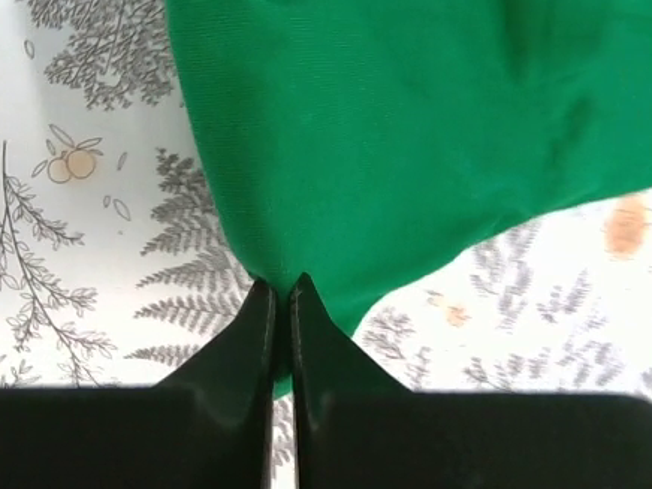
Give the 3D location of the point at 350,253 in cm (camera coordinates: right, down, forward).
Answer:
(0.9, 0.3, 22.9)

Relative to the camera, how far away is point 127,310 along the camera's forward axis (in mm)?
222

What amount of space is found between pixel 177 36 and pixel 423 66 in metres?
0.100

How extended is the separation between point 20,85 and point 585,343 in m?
0.290

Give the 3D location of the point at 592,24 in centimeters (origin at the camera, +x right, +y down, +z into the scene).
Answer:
(10.8, -8.9, 23.8)

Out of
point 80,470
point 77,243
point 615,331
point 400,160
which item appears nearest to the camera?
point 80,470

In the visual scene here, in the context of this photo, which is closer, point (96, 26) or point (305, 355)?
point (305, 355)

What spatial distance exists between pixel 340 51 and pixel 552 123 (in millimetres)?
104

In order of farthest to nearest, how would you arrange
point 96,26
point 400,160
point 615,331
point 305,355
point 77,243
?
point 615,331
point 400,160
point 77,243
point 96,26
point 305,355

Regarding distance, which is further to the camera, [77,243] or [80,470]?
[77,243]

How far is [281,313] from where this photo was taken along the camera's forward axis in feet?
0.396

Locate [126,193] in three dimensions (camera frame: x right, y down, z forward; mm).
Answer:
(-72, -18, 208)

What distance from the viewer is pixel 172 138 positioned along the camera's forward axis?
20.8cm

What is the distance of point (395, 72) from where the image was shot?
22.1 centimetres

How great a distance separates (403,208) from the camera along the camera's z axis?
0.773 feet

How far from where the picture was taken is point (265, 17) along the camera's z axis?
18.3 cm

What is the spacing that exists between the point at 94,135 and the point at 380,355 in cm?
15.5

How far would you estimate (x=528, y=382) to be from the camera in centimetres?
31.2

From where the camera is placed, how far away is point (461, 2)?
0.222 meters

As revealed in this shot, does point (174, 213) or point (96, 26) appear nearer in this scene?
point (96, 26)

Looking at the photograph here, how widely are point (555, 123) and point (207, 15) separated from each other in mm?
157

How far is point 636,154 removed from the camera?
27.3cm

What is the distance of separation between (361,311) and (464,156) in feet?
0.256
